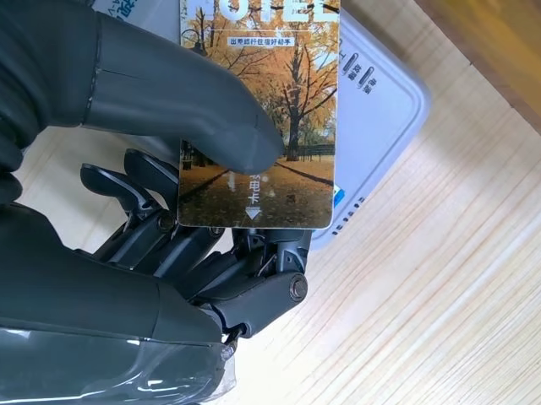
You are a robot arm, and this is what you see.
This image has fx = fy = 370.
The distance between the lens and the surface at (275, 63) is 13 cm.
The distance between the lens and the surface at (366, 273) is 20 cm.
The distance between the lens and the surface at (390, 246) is 20 cm.
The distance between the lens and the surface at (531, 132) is 19 cm.
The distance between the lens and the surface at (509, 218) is 20 cm.
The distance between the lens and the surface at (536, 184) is 19 cm.
